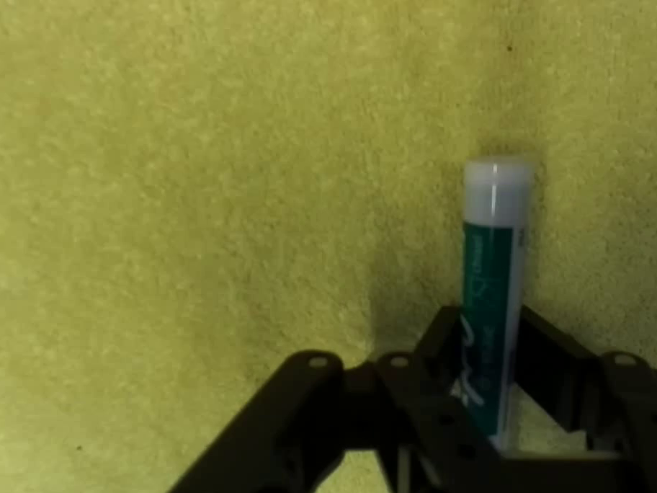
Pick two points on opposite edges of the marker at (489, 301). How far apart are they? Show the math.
True size ≈ 1.7 cm
Endpoints: (461, 301), (521, 303)
Size in pixels = √((521 − 461)² + (303 − 301)²) = 60 px
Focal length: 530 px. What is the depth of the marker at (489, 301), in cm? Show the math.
Distance = focal length × true size ÷ size in pixels = 530 × 1.7 ÷ 60 = 15.0 cm
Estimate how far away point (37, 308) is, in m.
0.171
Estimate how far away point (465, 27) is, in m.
0.149
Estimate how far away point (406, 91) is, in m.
0.154
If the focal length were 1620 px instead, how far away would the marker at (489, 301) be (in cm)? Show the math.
Distance = focal length × true size ÷ size in pixels = 1620 × 1.7 ÷ 60 = 45.9 cm
